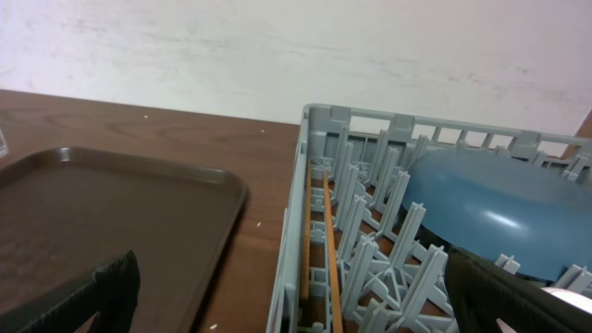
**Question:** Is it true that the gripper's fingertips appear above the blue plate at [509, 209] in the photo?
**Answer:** no

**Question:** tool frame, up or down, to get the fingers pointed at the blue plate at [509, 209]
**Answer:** down

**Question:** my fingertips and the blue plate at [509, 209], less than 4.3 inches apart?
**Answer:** no

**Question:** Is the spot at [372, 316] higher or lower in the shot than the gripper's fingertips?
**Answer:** lower

